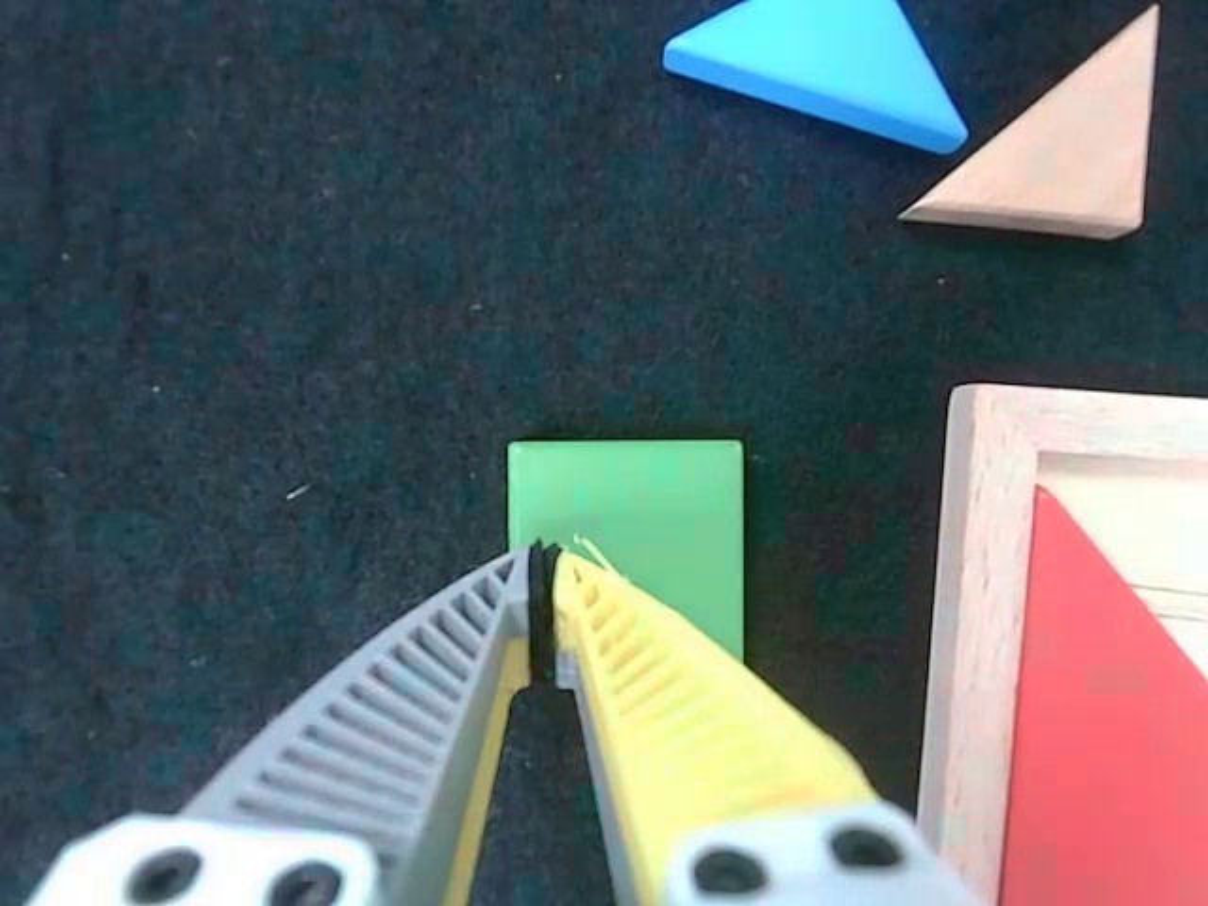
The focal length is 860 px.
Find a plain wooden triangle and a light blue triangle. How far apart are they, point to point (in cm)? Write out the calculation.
Plain wooden triangle: at (1063, 170), depth: about 12.8 cm
Light blue triangle: at (840, 61), depth: about 12.7 cm
Gap across the image: about 3.7 cm
Depth gap = 12.8 - 12.7 = 0.1 cm
Distance = sqrt(gap across the image^2 + depth gap^2) = sqrt(3.7^2 + 0.1^2) = 3.7 cm
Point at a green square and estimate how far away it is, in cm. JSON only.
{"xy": [655, 504], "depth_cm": 12.8}
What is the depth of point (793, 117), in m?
0.13
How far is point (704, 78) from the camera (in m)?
0.13
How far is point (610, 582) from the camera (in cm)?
11.7
